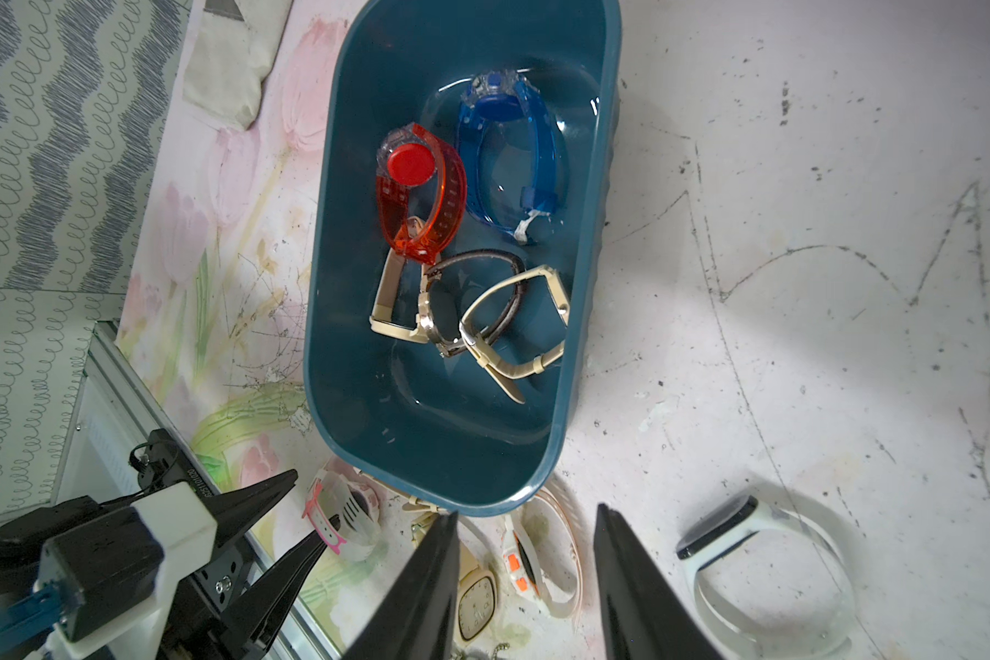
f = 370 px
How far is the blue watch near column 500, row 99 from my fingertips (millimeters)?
198
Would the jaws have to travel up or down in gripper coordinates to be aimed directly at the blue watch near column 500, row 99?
up
